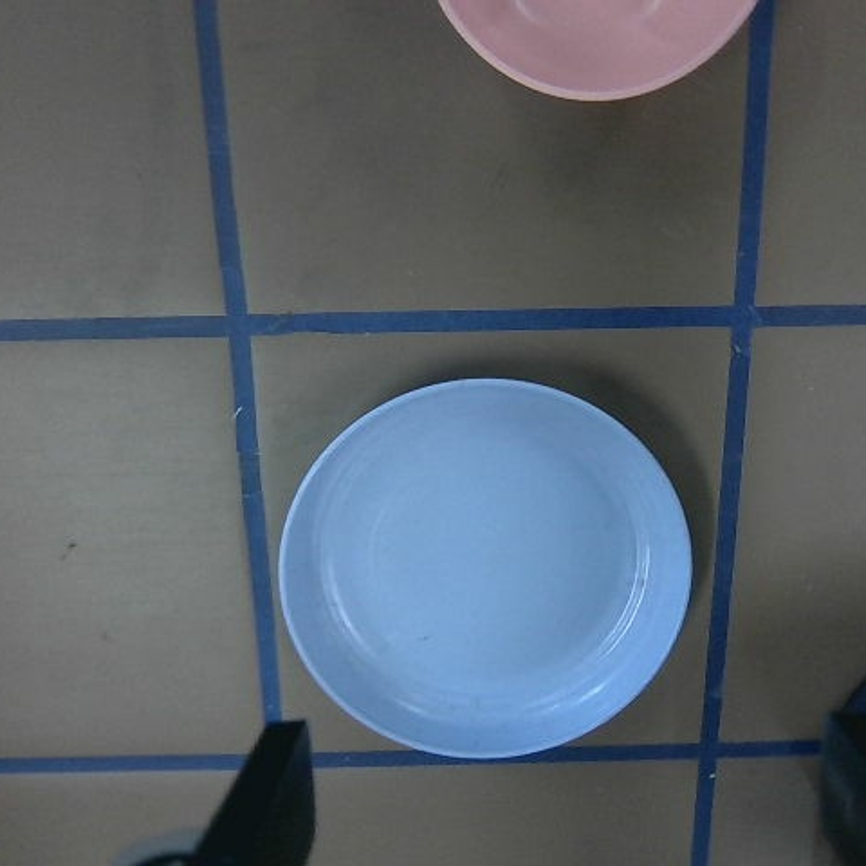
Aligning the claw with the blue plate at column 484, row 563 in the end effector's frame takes 0.021 m left and 0.039 m down.
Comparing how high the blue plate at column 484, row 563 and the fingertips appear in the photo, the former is higher.
